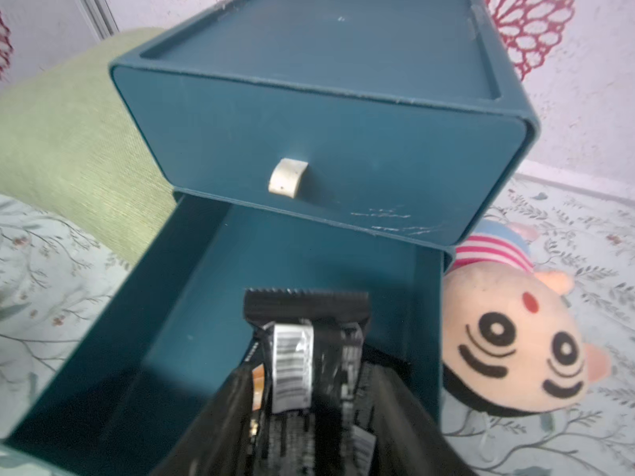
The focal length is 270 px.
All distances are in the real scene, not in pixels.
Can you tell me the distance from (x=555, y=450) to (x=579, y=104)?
1.347ft

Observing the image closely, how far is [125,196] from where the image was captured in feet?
0.815

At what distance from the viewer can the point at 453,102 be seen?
0.098m

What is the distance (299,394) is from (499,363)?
7.02 inches

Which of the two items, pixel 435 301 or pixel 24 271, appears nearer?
pixel 435 301

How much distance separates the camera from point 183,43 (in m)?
0.144

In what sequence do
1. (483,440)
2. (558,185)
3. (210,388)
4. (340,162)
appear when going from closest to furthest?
(340,162) → (210,388) → (483,440) → (558,185)

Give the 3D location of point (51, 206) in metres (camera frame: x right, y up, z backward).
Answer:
(-0.287, 0.032, -0.280)

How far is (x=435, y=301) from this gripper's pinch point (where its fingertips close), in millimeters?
96

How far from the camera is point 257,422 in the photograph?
0.228ft

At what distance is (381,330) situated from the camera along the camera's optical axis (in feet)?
0.650

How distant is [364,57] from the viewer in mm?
129

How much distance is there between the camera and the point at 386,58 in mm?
128

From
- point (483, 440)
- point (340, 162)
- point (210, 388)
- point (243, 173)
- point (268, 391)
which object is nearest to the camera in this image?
point (268, 391)

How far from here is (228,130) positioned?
132mm

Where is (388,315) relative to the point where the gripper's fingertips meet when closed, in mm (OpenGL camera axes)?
(55, -6, -108)

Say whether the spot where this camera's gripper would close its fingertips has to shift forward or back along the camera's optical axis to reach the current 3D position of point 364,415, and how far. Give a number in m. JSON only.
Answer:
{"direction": "back", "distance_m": 0.024}

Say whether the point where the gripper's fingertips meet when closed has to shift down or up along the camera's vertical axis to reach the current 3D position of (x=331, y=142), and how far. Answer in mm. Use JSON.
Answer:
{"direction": "up", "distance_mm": 90}

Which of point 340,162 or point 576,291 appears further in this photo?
point 576,291

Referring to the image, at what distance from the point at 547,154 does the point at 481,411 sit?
414mm

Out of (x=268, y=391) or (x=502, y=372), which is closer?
(x=268, y=391)

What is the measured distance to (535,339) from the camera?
0.184 metres

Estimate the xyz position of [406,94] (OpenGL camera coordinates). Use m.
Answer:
(0.034, 0.052, -0.102)

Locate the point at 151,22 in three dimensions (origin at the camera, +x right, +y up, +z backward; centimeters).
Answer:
(-34.5, 41.8, -53.7)

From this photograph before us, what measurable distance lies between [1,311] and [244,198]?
340 mm

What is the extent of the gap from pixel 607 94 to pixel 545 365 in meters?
0.395

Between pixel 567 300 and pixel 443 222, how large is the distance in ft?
0.913
